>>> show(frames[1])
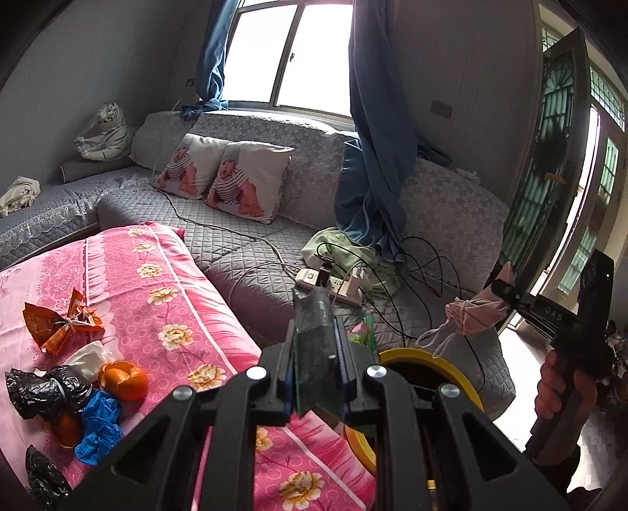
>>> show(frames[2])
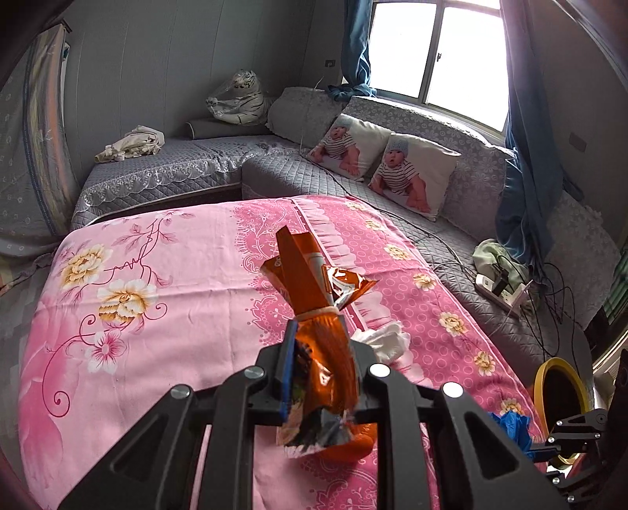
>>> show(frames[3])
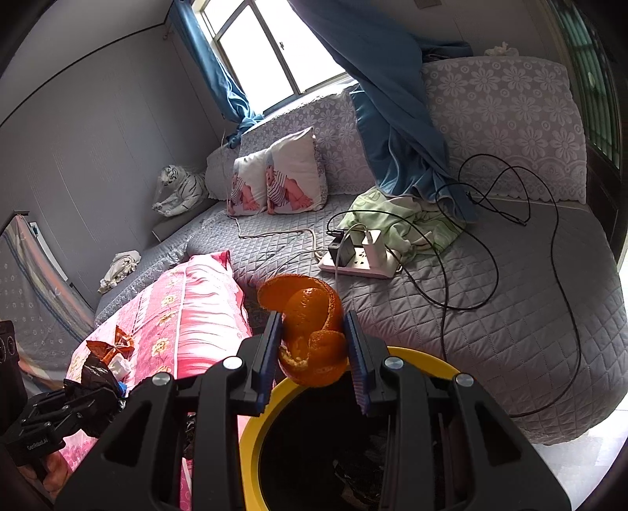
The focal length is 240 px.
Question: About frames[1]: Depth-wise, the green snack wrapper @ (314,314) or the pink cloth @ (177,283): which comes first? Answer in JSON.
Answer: {"answer": "green snack wrapper"}

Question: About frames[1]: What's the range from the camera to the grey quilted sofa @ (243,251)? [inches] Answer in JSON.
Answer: {"answer_in": 30.4}

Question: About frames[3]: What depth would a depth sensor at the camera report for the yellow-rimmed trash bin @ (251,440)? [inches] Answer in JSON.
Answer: {"answer_in": 8.4}

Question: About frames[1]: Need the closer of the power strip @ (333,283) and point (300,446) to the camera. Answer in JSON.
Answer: {"answer": "point (300,446)"}

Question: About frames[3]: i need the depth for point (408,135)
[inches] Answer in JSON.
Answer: {"answer_in": 24.7}

